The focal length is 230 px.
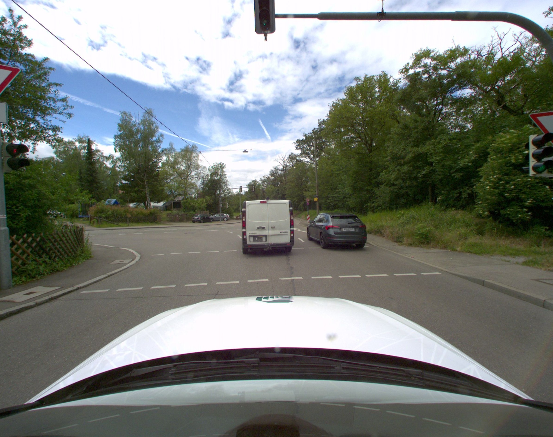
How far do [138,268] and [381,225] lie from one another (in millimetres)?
10951

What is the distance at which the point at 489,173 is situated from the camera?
897cm

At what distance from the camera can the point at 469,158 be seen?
33.9 ft

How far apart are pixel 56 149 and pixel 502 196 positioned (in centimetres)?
1595

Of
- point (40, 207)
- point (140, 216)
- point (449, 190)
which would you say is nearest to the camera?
point (40, 207)

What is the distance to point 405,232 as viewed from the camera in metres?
9.83

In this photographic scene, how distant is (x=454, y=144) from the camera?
37.0ft

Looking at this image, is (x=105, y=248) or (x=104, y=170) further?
(x=104, y=170)

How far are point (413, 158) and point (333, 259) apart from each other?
9868 millimetres

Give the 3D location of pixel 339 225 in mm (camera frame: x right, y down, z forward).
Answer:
(2318, 248, 8444)

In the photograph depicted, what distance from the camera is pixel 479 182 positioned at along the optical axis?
9.62m

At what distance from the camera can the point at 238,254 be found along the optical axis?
27.1 feet

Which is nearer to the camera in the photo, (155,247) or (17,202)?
(17,202)

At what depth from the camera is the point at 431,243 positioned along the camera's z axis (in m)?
8.81

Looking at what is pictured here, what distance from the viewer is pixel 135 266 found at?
6854mm

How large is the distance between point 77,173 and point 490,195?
1464 cm

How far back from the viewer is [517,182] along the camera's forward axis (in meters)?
8.26

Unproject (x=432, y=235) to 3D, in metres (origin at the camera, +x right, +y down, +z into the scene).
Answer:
(6.03, 0.65, 8.94)

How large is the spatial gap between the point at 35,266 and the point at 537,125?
11.9 m

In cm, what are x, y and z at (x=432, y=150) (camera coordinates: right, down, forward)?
(954, -414, 1395)

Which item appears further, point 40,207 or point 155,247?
point 155,247

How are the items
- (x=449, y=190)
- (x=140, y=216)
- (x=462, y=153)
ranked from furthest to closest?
(x=140, y=216)
(x=449, y=190)
(x=462, y=153)

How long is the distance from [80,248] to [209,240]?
592cm
